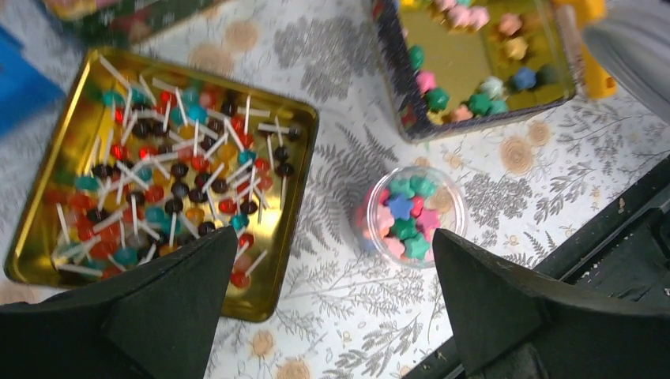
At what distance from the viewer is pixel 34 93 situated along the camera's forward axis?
0.24 meters

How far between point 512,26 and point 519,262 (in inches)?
10.06

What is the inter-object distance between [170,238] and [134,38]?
6.76 inches

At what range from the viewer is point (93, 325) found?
0.06m

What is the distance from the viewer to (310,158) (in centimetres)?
26.2

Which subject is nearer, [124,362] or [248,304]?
[124,362]

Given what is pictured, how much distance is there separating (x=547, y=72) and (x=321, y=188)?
26.8 centimetres

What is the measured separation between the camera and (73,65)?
0.913 feet

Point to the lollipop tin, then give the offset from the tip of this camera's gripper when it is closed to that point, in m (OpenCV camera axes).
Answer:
[158,158], offset (-0.139, -0.046, 0.119)

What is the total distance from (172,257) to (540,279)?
0.349 ft

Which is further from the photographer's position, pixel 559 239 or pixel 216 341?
pixel 559 239

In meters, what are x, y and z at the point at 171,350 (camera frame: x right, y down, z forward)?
(-0.046, 0.044, 0.093)

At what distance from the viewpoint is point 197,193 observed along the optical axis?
27.4cm

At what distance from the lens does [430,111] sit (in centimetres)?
34.7

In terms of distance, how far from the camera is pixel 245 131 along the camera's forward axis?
0.29 metres

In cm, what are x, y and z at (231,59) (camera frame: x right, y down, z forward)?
(-9.7, -12.3, 31.1)

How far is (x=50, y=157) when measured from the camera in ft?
0.74

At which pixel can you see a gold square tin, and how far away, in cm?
[483, 64], 36.9 cm

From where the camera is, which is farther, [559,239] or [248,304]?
[559,239]
